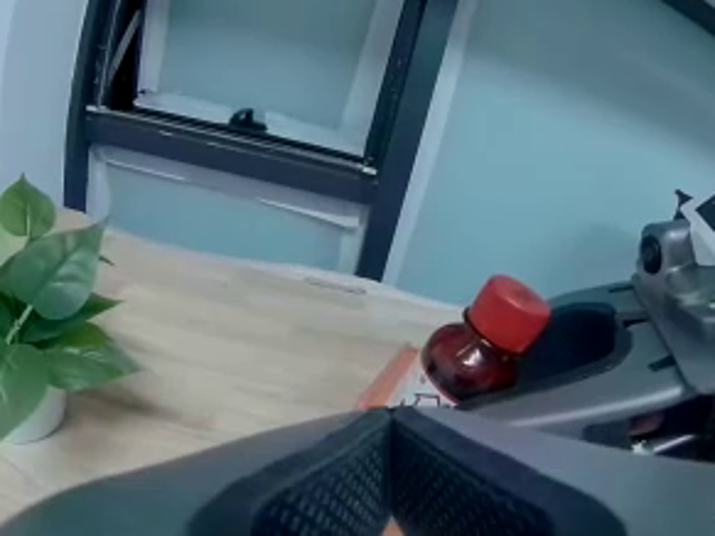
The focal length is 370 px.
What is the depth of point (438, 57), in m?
0.88
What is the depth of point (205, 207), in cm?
102.9
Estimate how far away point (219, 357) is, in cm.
41.7
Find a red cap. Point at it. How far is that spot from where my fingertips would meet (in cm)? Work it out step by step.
Where the fingertips would meet: pixel (406, 400), depth: about 11.0 cm
Red cap: pixel (507, 311), depth: about 13.9 cm
Forward = object depth - fingertip depth = 13.9 - 11.0 = 2.9 cm
Right of the fingertips: about 4.1 cm
Down from the fingertips: about -2.2 cm
Total distance = sqrt(forward^2 + right^2 + down^2) = sqrt(2.9^2 + 4.1^2 + (-2.2)^2) = 5.5 cm
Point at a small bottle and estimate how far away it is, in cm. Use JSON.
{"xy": [472, 355], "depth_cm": 14.7}
